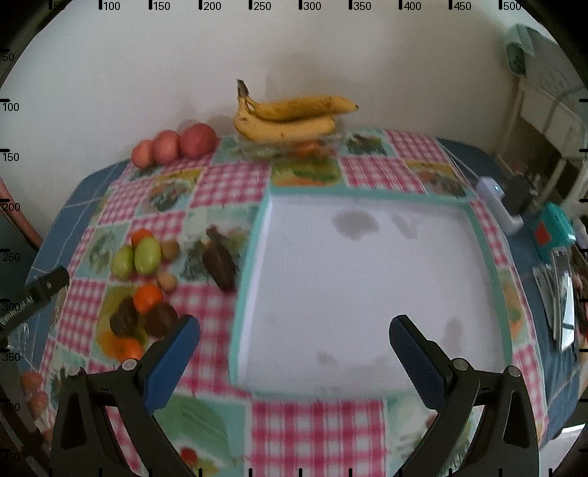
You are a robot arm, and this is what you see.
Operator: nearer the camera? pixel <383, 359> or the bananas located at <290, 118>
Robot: pixel <383, 359>
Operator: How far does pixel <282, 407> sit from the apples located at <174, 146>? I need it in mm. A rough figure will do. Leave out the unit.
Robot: 507
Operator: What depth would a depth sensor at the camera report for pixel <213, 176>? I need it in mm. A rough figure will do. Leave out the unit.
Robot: 369
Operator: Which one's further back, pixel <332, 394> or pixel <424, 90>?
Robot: pixel <424, 90>
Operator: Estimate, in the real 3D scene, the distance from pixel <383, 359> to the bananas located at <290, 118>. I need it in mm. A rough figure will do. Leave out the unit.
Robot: 388
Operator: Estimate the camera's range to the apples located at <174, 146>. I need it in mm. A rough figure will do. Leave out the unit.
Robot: 406
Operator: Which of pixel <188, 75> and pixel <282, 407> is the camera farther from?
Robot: pixel <188, 75>
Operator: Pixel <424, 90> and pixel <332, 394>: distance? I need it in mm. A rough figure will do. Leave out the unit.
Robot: 592
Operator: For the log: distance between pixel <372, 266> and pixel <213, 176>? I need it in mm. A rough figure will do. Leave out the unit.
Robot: 302
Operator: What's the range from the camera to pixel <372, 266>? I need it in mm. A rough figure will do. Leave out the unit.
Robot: 246
